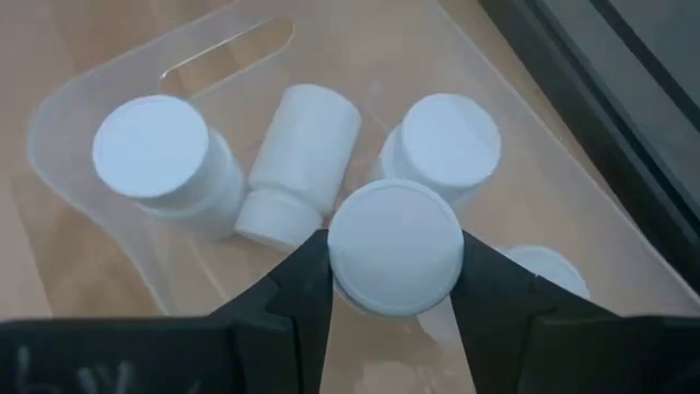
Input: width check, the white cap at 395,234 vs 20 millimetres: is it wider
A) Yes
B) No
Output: A
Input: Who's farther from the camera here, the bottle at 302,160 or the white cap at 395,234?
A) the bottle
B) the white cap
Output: A
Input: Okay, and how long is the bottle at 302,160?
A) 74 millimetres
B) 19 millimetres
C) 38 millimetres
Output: A
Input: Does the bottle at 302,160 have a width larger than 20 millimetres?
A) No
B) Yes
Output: B
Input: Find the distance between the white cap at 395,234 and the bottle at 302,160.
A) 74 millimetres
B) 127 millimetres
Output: A
